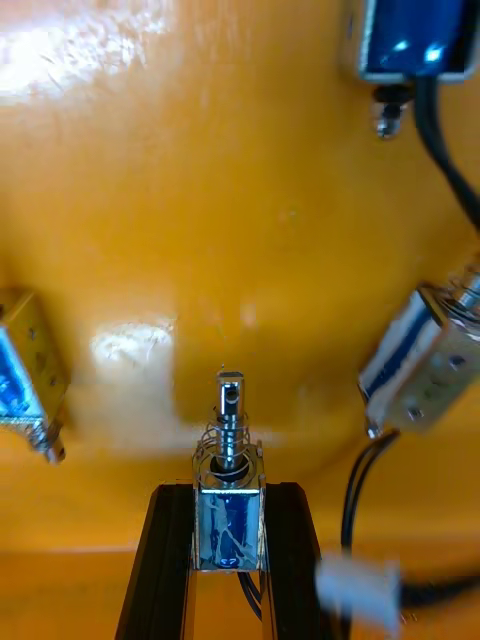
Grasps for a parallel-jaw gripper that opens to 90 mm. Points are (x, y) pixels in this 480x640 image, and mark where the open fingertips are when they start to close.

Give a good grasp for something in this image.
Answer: [[309, 469], [395, 486]]

